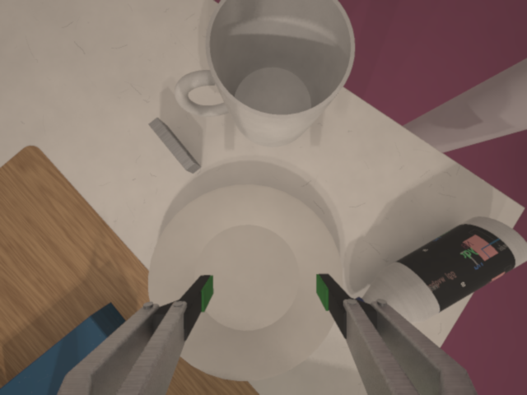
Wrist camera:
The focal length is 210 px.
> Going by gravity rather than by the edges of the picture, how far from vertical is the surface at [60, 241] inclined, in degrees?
90
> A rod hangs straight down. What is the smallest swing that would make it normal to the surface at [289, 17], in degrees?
87
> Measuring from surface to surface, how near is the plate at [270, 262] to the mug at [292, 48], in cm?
4.2
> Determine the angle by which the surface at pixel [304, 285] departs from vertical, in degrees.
67
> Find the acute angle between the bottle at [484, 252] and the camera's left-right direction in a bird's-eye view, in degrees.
29
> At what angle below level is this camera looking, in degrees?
88
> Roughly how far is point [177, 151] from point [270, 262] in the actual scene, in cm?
14.3
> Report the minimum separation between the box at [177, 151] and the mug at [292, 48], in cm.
2.8
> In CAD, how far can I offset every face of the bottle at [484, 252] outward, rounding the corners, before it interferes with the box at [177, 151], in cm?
19.7
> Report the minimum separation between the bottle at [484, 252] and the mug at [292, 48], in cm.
15.2
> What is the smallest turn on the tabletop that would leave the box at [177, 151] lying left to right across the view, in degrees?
51
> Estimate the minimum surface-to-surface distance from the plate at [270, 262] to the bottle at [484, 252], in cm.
0.6
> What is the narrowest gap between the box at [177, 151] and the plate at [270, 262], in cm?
2.7
